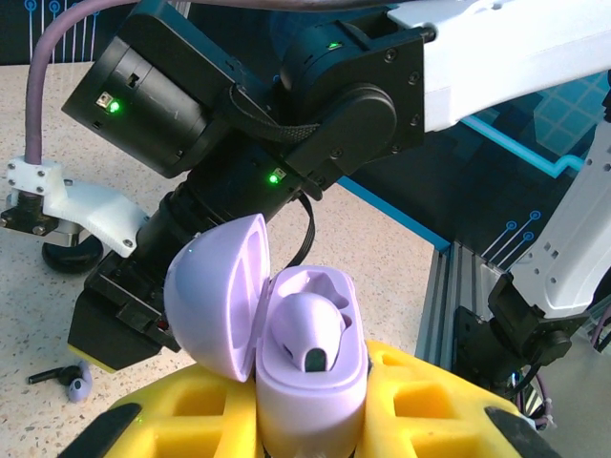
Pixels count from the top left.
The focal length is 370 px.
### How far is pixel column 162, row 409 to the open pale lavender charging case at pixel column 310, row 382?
My estimate is 1.0 in.

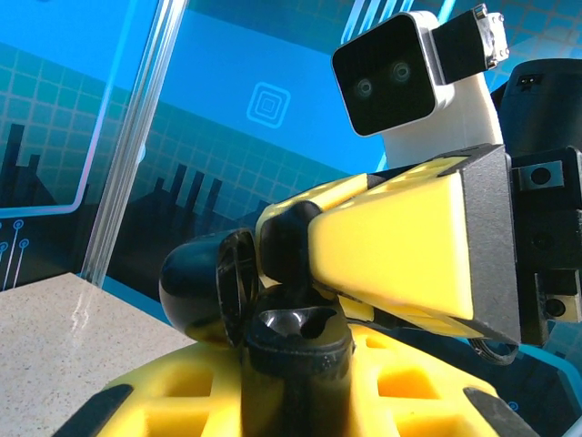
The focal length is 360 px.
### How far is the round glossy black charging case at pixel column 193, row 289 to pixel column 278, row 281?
My estimate is 1.3 in.

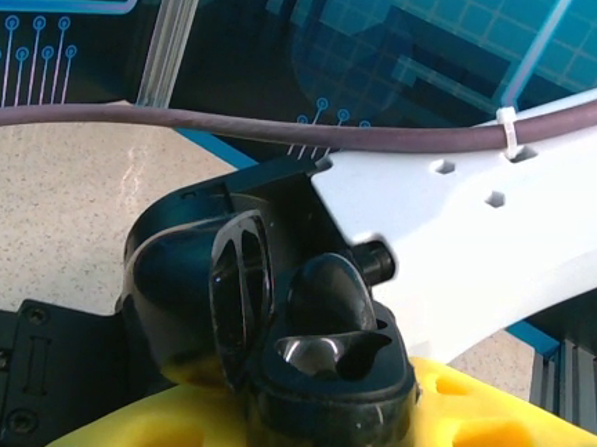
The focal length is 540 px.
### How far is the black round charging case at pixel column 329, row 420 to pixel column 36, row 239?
My estimate is 21.0 in.

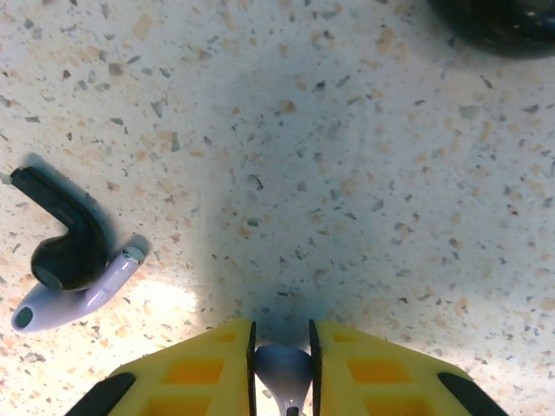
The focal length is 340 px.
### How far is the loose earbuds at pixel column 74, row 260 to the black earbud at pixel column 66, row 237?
My estimate is 0.3 in.

